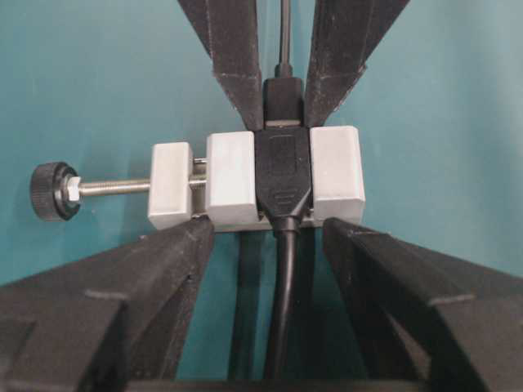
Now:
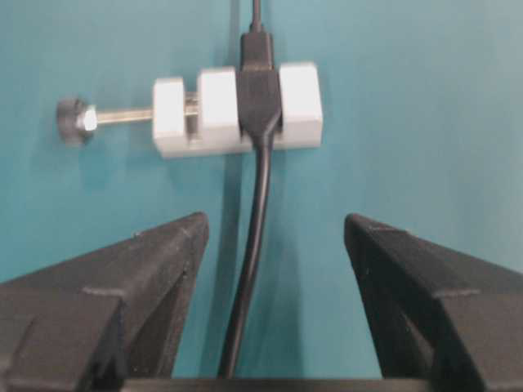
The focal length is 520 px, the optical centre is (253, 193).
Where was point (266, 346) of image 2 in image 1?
out of view
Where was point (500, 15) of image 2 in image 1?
out of view
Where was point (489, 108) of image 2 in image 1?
out of view
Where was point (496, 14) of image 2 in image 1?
out of view
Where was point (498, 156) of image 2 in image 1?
out of view
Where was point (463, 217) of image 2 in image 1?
out of view
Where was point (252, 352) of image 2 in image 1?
out of view
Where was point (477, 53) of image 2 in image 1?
out of view
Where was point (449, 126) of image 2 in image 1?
out of view
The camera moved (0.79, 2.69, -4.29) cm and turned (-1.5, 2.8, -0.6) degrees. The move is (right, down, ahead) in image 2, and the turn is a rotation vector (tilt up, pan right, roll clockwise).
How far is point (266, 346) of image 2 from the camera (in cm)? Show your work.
In image 1: out of view, so can't triangulate
Depth by eye ≈ 20.1 cm
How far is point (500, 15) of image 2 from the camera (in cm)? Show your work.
In image 1: out of view, so can't triangulate
Depth by eye ≈ 25.4 cm
